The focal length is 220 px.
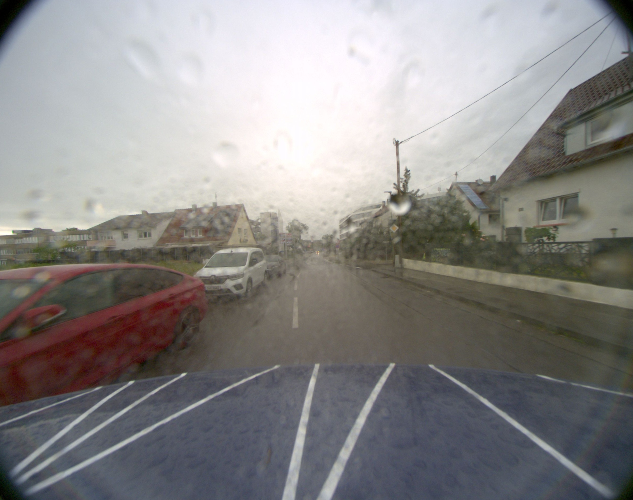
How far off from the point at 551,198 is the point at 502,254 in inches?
197

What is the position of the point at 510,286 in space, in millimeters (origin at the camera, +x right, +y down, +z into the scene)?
(6477, 1124, 7487)

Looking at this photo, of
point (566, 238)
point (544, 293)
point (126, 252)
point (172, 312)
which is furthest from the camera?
point (126, 252)

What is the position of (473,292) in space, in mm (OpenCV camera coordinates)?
(6499, 1672, 9285)

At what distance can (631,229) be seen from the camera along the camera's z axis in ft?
24.4

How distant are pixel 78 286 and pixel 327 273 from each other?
47.7ft

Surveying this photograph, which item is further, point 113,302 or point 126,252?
point 126,252

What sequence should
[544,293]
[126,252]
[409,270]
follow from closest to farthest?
[544,293]
[409,270]
[126,252]

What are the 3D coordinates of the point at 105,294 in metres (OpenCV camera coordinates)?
(-2.48, 0.49, 2.60)

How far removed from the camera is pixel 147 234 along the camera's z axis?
3344 cm

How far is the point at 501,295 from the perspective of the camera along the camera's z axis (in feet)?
24.0

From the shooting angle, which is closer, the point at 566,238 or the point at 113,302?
the point at 113,302

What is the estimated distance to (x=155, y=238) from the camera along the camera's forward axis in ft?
109

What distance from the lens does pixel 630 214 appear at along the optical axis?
293 inches

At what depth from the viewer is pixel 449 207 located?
26307mm

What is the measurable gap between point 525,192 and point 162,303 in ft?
50.2

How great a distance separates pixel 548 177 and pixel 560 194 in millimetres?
894

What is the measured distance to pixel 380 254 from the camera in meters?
27.1

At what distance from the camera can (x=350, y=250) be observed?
1490 inches

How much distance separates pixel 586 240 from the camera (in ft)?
28.4

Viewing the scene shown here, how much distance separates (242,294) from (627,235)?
43.0 feet

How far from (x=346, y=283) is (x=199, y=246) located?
23279 millimetres

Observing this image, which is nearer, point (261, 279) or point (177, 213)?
point (261, 279)
